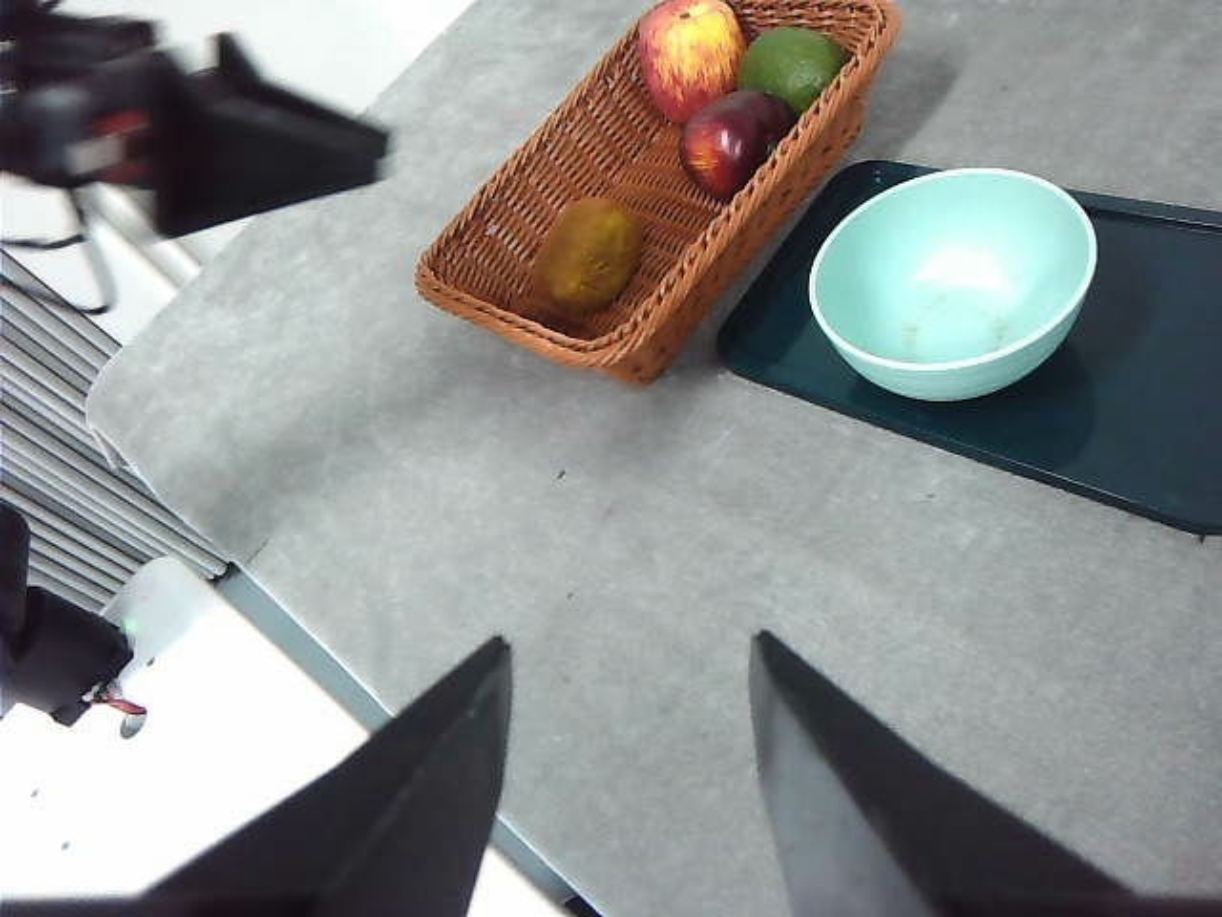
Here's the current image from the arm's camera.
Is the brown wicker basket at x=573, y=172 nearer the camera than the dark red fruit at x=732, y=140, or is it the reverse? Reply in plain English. The dark red fruit is nearer the lens.
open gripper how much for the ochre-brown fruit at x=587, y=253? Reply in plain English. It measures about 56 millimetres.
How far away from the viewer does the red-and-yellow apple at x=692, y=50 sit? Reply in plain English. Somewhere near 536 millimetres.
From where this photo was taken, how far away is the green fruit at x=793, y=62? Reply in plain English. Looks like 502 millimetres.
